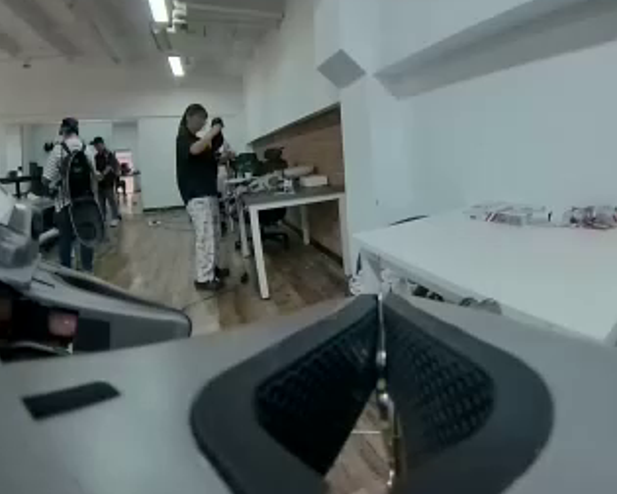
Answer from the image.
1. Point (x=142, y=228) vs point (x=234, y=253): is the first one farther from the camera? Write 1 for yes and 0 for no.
1
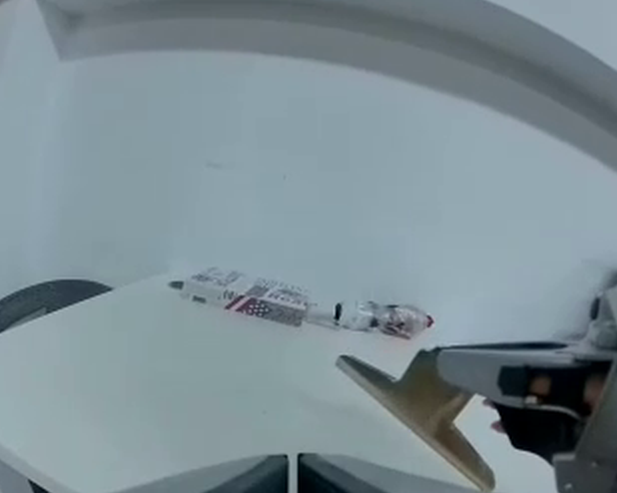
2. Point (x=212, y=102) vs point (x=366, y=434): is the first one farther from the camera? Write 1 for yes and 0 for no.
1
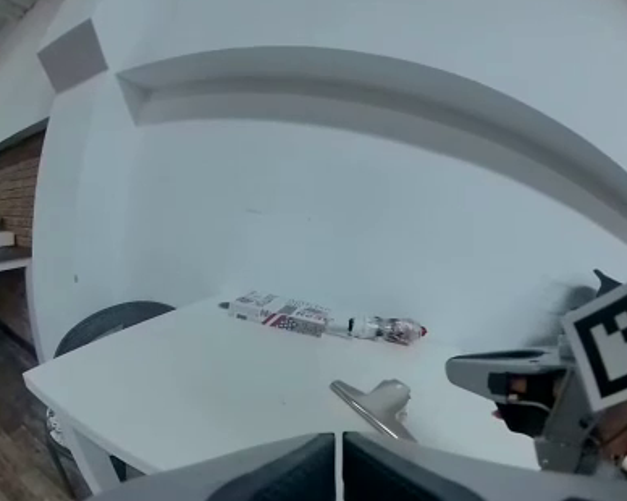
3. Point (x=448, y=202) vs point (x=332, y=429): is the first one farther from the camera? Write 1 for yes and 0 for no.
1
